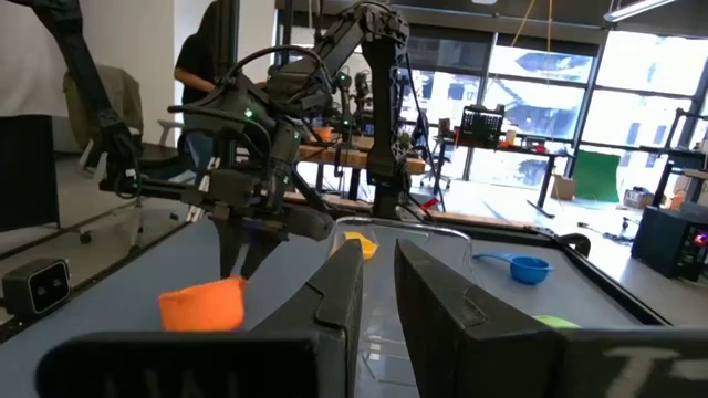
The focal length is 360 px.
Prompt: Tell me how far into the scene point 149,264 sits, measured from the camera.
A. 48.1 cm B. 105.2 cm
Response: A.

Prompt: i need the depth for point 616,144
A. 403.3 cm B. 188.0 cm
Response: A.

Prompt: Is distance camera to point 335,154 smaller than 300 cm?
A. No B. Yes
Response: B.

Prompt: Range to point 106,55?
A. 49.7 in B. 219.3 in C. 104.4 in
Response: C.

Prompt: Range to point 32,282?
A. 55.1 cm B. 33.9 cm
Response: B.

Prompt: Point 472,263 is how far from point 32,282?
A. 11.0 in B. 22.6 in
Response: B.

